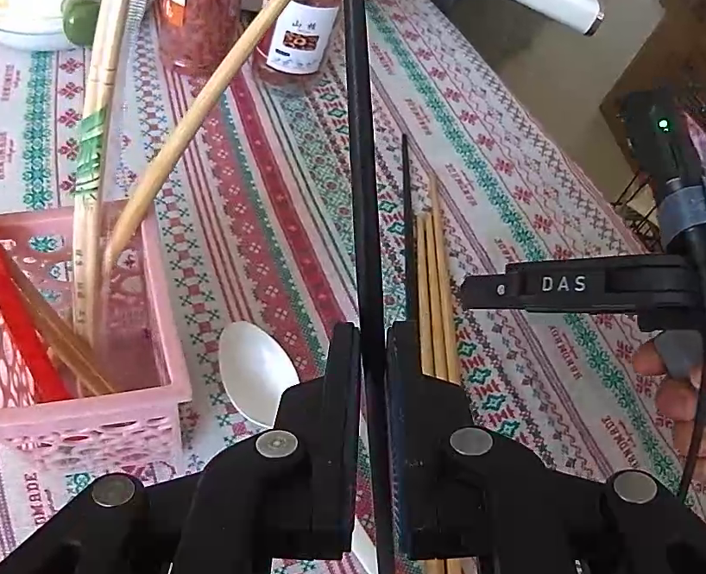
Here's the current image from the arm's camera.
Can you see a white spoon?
yes
